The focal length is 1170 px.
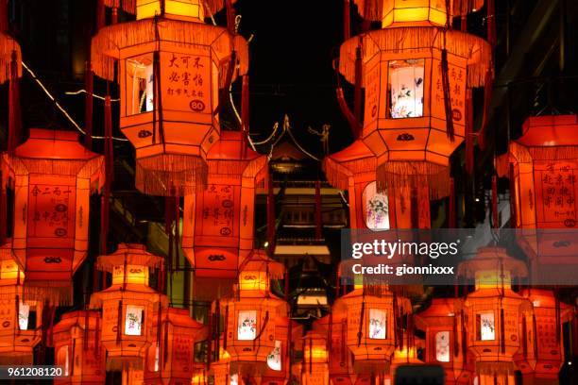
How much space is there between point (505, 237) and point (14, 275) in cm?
587

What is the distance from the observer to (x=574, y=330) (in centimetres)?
1226

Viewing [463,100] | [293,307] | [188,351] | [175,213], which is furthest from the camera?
[293,307]

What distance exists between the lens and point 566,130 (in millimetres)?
8781

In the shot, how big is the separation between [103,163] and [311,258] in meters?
11.6

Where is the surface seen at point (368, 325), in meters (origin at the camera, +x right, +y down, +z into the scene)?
(0.85, 1.42, 12.53)

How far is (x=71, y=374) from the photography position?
44.3ft

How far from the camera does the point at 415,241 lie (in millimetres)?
9469

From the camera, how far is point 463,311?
1222 centimetres

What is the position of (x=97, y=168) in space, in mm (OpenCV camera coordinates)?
(-1491, -188, 9148)

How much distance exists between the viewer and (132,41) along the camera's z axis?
7219mm

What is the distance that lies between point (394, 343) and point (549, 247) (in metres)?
4.54

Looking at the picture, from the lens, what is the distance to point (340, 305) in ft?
41.3

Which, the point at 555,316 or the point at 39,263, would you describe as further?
the point at 555,316

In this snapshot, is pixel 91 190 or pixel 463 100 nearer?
pixel 463 100

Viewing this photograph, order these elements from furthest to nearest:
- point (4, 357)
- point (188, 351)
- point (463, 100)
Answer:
point (188, 351), point (4, 357), point (463, 100)

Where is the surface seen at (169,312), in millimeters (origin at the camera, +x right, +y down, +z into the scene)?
(-1377, 1388, 13531)

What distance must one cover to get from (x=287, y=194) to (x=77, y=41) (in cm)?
430

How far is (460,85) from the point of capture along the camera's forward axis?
7.25 m

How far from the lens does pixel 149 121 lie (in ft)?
23.5

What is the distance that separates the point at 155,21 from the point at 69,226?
2441 mm

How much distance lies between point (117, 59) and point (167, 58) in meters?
0.59
